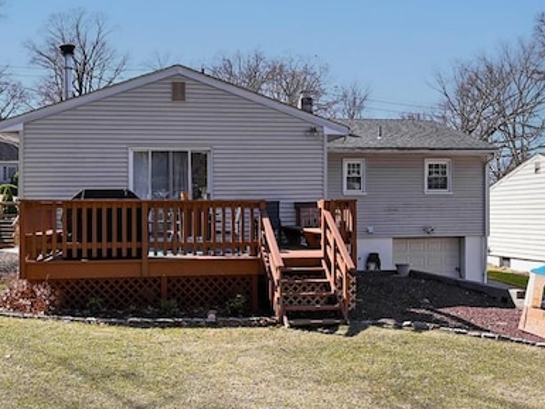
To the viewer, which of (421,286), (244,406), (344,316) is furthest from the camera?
(421,286)

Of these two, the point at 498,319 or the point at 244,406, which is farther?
the point at 498,319

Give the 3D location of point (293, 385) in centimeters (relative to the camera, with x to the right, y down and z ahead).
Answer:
(17, 150, 537)

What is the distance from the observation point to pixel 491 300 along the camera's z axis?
429 inches

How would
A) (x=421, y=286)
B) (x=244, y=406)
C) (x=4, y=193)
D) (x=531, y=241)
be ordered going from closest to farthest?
(x=244, y=406), (x=421, y=286), (x=531, y=241), (x=4, y=193)

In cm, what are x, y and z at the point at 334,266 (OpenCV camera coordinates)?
(81, 82, 856)

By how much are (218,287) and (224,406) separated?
4426 millimetres

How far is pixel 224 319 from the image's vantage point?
26.8 feet

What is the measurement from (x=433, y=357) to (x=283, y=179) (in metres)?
7.27

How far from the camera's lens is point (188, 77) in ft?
42.1

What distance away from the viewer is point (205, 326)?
7.83 meters

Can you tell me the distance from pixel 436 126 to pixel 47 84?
27724 millimetres

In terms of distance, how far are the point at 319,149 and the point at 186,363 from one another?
7937 millimetres

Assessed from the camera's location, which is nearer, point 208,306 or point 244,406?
point 244,406

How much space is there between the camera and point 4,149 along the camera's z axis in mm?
44639

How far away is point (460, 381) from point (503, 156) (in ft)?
115

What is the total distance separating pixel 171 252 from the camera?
9.34 m

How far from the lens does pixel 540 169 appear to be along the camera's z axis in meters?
24.0

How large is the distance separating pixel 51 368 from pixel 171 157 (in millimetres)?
7654

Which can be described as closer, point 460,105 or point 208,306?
point 208,306

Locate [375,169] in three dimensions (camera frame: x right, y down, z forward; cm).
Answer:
(301, -103, 1920)

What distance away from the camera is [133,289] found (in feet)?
29.5

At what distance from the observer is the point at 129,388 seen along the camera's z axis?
16.8ft
